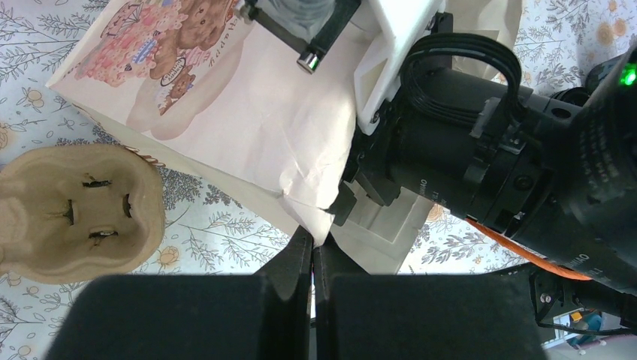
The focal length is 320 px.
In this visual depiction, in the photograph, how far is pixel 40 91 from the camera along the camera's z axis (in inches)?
11.74

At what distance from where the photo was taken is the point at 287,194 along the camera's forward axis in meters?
0.111

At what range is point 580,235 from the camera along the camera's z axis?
0.361 feet

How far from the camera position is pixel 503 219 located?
5.03 inches

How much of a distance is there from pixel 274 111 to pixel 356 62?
0.117ft

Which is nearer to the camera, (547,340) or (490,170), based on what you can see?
(490,170)

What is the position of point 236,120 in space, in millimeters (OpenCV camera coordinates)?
(-35, -26, 133)

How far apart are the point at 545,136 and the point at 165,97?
0.567 feet

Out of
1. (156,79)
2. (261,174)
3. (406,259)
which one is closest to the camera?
(261,174)

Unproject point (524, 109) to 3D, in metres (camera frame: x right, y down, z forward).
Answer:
(0.073, -0.026, 0.115)

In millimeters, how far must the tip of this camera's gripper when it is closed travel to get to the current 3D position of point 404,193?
96

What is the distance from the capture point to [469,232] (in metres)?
0.447

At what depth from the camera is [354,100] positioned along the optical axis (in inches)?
4.52

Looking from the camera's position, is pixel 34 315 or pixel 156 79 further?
pixel 34 315

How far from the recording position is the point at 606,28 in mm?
537

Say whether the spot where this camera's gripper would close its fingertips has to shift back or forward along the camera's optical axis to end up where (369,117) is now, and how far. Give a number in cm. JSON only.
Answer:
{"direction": "back", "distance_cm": 3.5}

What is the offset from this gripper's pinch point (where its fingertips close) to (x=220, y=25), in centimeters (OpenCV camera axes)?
(-5.1, -10.3, 2.2)

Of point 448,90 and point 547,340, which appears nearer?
point 448,90

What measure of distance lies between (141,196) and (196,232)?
91 mm

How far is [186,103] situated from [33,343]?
12.06 inches

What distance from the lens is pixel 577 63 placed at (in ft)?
1.691

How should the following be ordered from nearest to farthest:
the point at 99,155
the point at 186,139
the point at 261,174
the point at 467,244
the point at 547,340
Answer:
the point at 261,174 < the point at 186,139 < the point at 99,155 < the point at 467,244 < the point at 547,340

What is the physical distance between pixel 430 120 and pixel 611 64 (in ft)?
1.813

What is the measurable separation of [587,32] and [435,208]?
0.411m

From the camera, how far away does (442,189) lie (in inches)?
5.31

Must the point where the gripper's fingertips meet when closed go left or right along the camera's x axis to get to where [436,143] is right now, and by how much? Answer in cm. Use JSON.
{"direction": "right", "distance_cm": 4.9}

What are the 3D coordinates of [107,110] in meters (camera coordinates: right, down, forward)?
(-0.121, -0.042, 0.182)
